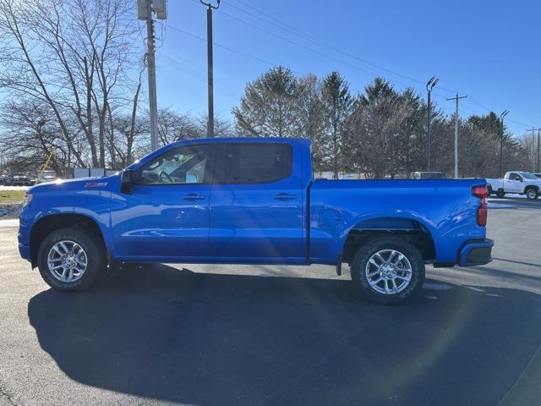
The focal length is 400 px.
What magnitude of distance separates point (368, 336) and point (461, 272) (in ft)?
11.5

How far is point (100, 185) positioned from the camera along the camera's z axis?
517 centimetres

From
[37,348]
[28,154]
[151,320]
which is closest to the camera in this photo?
[37,348]

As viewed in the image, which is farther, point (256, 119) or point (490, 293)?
point (256, 119)

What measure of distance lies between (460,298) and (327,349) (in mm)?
2518

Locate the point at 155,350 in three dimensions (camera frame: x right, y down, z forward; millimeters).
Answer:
(-1036, 1334, 3639)

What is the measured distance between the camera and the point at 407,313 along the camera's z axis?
4.64m

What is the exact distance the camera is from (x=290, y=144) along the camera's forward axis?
16.9 feet

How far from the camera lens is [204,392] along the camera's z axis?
2.96 metres

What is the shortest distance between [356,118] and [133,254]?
3137 cm

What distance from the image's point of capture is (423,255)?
534cm

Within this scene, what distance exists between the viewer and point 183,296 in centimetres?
526

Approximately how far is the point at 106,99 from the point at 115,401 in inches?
963

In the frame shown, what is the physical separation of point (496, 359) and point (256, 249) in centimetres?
273

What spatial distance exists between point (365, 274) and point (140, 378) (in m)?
2.85

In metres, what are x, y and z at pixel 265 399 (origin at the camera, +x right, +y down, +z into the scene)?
(-0.03, 1.40, 2.86)

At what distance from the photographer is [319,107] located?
35.9 meters

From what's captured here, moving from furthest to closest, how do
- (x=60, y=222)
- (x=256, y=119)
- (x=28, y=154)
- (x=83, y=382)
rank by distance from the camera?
(x=256, y=119), (x=28, y=154), (x=60, y=222), (x=83, y=382)

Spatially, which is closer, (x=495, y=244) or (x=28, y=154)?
(x=495, y=244)

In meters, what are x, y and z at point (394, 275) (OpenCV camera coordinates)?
(1.50, 0.88, 4.89)

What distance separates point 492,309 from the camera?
4812 millimetres

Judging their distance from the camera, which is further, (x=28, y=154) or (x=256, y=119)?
(x=256, y=119)

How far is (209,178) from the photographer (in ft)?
16.7
